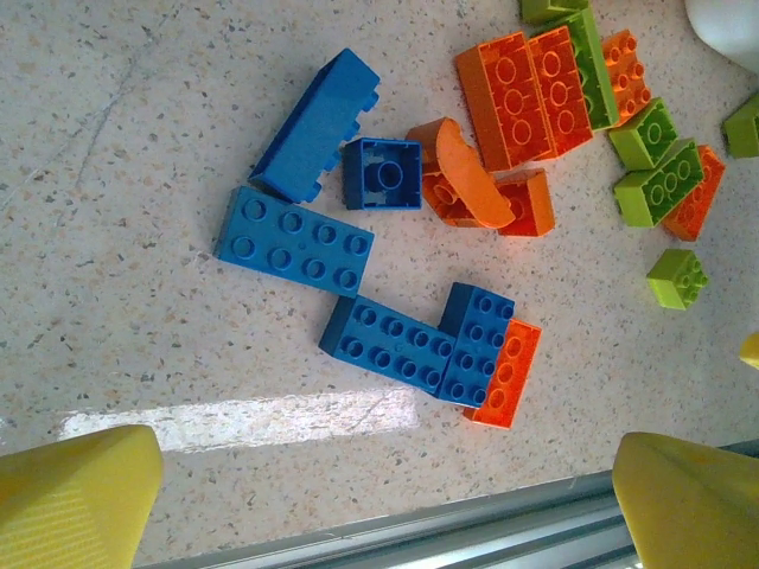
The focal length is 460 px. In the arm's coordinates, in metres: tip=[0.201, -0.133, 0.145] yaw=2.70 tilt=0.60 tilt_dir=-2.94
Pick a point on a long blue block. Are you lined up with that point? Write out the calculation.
Long blue block: at (370, 337)
Going straight down, the gripper lands at: (244, 326)
Error right in the picture ≈ 0.055 m
Error up in the picture ≈ -0.007 m
Picture right, in the arm's axes = (cos(yaw), sin(yaw)) = (cos(2.70), sin(2.70)) = (-0.904, 0.427)
Picture up, in the arm's axes = (-sin(yaw), cos(yaw)) = (-0.427, -0.904)
Move = error right * picture right + error up * picture up = 0.055 * (-0.904, 0.427) + (-0.007) * (-0.427, -0.904) = (-0.047, 0.030) m
Goal = tip + move = (0.201, -0.133) + (-0.047, 0.030) = (0.154, -0.103) m
Distance to move = sqrt((-0.047)^2 + 0.030^2) = 0.056 m
Lined up (within 0.02 m)? 0.056 >= 0.02, so no
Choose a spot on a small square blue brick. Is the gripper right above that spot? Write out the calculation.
Small square blue brick: at (381, 168)
Going straight down, the gripper lands at: (244, 326)
Error right in the picture ≈ 0.062 m
Error up in the picture ≈ 0.072 m
Picture right, in the arm's axes = (cos(yaw), sin(yaw)) = (cos(2.70), sin(2.70)) = (-0.904, 0.427)
Picture up, in the arm's axes = (-sin(yaw), cos(yaw)) = (-0.427, -0.904)
Move = error right * picture right + error up * picture up = 0.062 * (-0.904, 0.427) + 0.072 * (-0.427, -0.904) = (-0.087, -0.039) m
Goal = tip + move = (0.201, -0.133) + (-0.087, -0.039) = (0.114, -0.172) m
Distance to move = sqrt((-0.087)^2 + (-0.039)^2) = 0.095 m
Lined up (within 0.02 m)? 0.095 >= 0.02, so no
